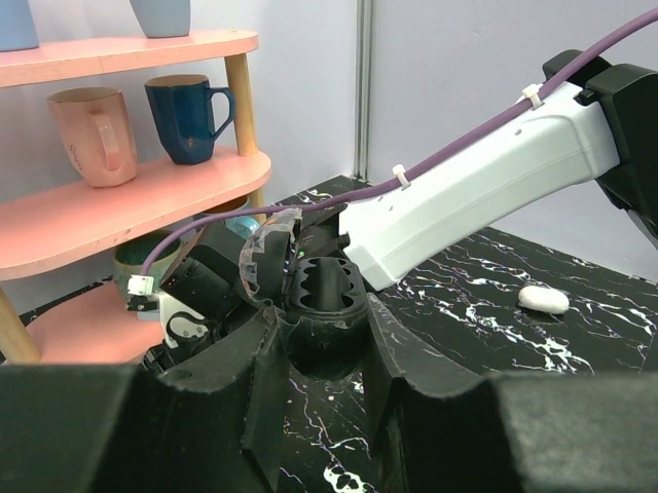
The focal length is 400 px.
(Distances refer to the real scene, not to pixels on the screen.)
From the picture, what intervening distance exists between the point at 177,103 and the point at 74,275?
0.33 m

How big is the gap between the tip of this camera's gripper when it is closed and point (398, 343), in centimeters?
5.8

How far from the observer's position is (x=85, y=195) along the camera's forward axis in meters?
0.50

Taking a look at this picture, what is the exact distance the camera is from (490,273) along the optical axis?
670 millimetres

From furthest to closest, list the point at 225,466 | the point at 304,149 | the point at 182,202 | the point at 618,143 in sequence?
1. the point at 304,149
2. the point at 182,202
3. the point at 618,143
4. the point at 225,466

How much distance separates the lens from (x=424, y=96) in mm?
858

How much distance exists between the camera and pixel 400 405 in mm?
61

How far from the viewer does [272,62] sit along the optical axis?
2.500 feet

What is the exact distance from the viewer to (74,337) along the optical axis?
521 mm

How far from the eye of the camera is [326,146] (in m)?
0.96

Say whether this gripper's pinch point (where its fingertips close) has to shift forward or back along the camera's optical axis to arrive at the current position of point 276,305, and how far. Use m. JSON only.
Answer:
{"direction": "back", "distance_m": 0.035}

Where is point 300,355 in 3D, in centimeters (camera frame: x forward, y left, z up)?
(10.9, 0.8, -2.9)

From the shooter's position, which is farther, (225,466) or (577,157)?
(577,157)

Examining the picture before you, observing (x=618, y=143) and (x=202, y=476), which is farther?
(x=618, y=143)

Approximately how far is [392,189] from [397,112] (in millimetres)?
693

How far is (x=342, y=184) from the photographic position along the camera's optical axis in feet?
3.24

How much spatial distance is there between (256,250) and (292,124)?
0.80 meters

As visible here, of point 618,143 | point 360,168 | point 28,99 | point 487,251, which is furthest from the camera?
point 360,168

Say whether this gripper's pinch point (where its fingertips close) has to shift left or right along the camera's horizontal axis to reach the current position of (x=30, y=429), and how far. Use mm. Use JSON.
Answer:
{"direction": "left", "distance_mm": 22}

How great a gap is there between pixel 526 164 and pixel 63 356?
549 mm

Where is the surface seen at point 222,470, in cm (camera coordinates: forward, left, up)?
(5.9, 1.6, -3.3)

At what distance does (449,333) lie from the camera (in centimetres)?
55.8

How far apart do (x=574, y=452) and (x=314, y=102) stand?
36.00 inches

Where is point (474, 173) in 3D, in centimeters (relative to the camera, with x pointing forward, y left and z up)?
(25.4, -9.2, 4.9)

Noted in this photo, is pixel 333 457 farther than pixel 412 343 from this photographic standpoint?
Yes

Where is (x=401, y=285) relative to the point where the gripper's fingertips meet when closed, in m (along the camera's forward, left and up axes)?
(0.499, -0.117, -0.037)

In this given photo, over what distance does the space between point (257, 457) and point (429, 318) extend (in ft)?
1.77
